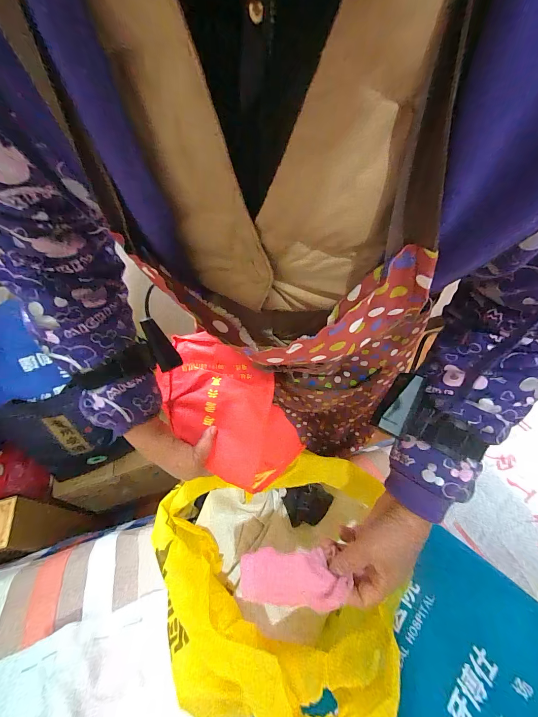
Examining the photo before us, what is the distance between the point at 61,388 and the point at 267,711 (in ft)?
1.977

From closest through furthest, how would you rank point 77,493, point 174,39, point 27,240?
point 174,39 → point 27,240 → point 77,493

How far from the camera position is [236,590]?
388mm

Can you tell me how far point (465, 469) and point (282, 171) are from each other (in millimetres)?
295

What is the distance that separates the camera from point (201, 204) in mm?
150

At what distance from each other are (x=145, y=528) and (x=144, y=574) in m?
0.085

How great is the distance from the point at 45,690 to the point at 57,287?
55.5 cm

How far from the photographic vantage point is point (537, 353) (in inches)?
9.52

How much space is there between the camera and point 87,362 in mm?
301

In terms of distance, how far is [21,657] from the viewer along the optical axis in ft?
1.495

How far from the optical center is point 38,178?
0.638ft

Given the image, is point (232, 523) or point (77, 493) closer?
point (232, 523)

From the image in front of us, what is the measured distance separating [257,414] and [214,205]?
276mm

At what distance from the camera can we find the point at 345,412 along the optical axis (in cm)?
55.4

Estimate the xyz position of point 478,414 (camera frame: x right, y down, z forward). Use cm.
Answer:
(19.1, 5.1, 26.9)

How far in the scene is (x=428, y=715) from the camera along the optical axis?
30.9 centimetres

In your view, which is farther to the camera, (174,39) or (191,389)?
(191,389)

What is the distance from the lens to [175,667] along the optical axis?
37.2 centimetres

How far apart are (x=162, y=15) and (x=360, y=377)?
393 millimetres

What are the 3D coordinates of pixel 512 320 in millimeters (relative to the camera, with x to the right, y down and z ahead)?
(188, -29, 228)

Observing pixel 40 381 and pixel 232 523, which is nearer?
pixel 232 523

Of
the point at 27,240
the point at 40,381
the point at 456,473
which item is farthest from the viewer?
the point at 40,381

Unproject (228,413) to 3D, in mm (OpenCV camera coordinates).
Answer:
(-53, 72, 386)
